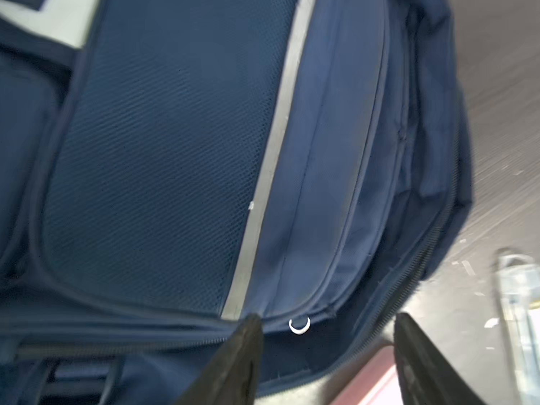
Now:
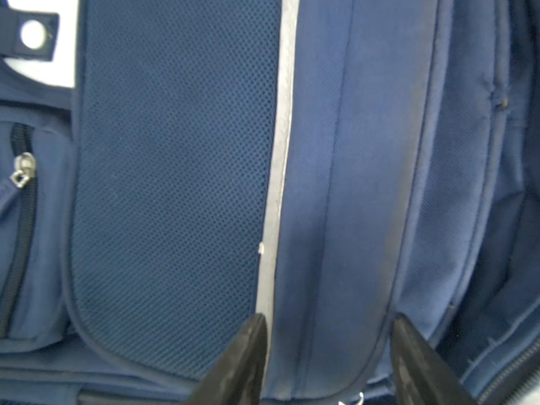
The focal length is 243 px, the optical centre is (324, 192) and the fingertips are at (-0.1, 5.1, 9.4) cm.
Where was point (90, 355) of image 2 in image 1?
[38, 304]
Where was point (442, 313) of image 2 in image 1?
[364, 259]
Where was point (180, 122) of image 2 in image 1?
[190, 102]
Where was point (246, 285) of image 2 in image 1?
[233, 233]
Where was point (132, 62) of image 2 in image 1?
[151, 44]
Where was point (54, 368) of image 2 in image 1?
out of view
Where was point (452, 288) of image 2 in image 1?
[370, 244]
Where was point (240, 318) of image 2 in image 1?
[225, 259]
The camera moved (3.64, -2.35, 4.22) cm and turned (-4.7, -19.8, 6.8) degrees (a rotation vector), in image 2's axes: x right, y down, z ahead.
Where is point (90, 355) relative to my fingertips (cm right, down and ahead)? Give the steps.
Match in image 1: (38, 304)
Lens distortion: small
Corrected for the turn = (38, 304) rotated by (4.7, 19.8, -6.8) degrees = (198, 276)
Parallax in x = 198 - 90 = 108 px
Pixels from centre = 198 - 324 = -126 px
Depth = (focal length * move right - pixels from centre * move ahead) / parallax = (243 * 3.64 - (-126) * 4.22) / 108 = (884.52 - (-531.72)) / 108 = 1416.24 / 108 = 13.1 cm
Right of the camera ~ -12.7 cm
Down from the camera ~ 8.3 cm
Offset = (right, down, depth) - fingertips = (-12.7, 8.3, 13.1) - (-0.1, 5.1, 9.4) = (-12.6, 3.2, 3.7) cm
Would closing now pinch that exact spot? no
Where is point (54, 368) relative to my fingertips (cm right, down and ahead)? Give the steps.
Match in image 1: out of view, so can't triangulate
Estimated depth ~ 12.2 cm
Right of the camera ~ -13.6 cm
Down from the camera ~ 8.3 cm
Offset = (right, down, depth) - fingertips = (-13.6, 8.3, 12.2) - (-0.1, 5.1, 9.4) = (-13.5, 3.2, 2.8) cm
Would closing now pinch that exact spot? no
